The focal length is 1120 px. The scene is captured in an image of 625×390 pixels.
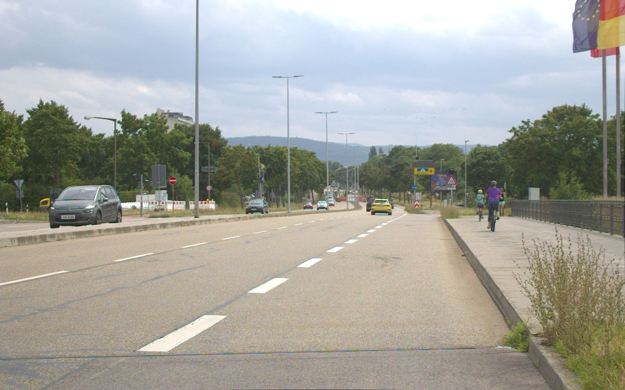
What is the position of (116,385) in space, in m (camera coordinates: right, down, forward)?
(-1.47, 1.47, 8.46)

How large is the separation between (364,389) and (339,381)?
0.31 meters

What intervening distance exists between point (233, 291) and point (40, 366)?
7120 mm

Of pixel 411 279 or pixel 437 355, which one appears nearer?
pixel 437 355

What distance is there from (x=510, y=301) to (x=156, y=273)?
7.30 m

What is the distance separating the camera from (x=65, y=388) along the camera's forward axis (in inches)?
323

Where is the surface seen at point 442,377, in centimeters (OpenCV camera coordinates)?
(108, 152, 914)

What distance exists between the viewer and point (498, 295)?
16.4m

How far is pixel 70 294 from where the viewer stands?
598 inches

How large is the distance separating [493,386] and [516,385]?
19 centimetres

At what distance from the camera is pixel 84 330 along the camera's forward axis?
11.4 metres

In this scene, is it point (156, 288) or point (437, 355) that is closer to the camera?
point (437, 355)

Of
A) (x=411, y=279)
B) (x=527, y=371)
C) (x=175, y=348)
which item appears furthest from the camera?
(x=411, y=279)

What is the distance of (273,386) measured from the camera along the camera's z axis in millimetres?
8457

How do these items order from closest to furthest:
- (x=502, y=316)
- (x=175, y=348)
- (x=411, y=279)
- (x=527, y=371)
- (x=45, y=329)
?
1. (x=527, y=371)
2. (x=175, y=348)
3. (x=45, y=329)
4. (x=502, y=316)
5. (x=411, y=279)

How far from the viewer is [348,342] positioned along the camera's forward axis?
11048mm

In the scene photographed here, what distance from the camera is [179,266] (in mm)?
21295

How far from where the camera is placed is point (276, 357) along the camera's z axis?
32.4ft

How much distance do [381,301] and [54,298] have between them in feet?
14.2

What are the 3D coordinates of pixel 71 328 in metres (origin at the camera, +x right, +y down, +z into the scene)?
(-2.47, 1.41, 11.51)

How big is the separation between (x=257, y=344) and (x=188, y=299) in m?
4.05

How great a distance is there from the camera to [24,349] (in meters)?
9.95

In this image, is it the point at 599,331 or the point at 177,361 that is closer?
the point at 599,331
